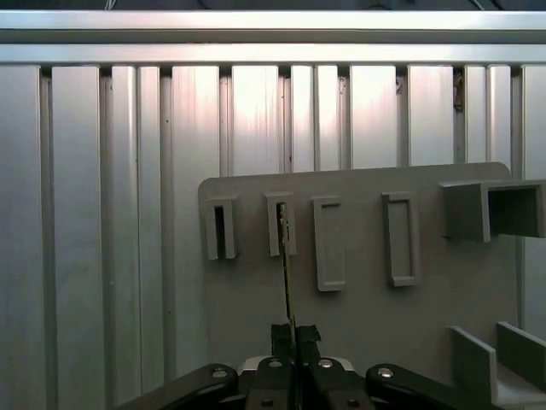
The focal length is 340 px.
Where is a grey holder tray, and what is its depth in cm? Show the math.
Position in the image: (403, 254)
Edge pixels: (206, 284), (515, 284)
Apparent size = 515 − 206 = 309 px
True size ≈ 20.6 cm
Distance from the camera = focal length × true size / apparent size = 340 × 20.6 / 309 = 22.7 cm
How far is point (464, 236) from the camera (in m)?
0.202
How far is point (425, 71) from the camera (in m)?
0.228
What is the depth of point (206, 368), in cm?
10.6
